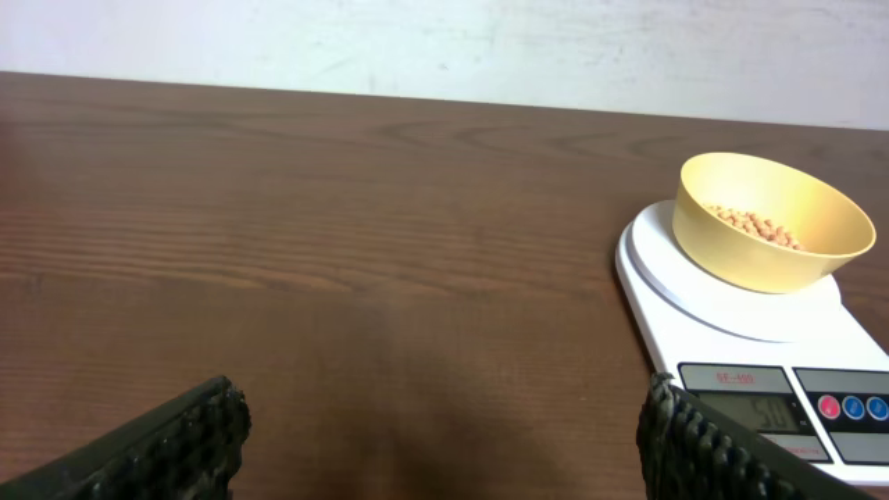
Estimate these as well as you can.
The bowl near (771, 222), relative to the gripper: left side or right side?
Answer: Right
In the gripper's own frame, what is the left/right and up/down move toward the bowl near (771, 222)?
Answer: Right: 0.247 m, down: 0.059 m
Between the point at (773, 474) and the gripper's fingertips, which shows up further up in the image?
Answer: The gripper's fingertips
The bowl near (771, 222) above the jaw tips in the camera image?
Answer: Yes
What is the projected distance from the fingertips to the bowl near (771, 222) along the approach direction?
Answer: About 0.246 m
